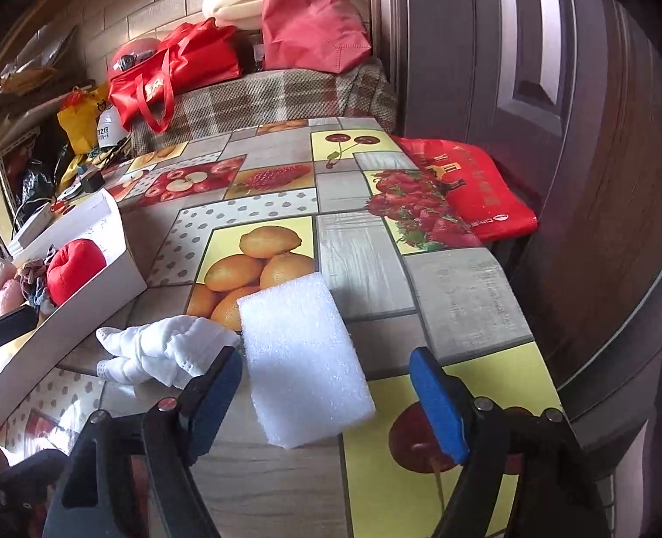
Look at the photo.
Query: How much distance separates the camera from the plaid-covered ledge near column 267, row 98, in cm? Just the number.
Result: 54.4
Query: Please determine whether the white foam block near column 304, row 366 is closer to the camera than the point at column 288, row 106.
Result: yes
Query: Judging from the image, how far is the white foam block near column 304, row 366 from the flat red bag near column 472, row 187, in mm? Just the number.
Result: 501
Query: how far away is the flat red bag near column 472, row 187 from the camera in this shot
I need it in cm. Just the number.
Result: 46.6
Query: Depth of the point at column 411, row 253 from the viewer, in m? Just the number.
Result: 0.192
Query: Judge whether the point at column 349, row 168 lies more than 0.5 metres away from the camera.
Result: no
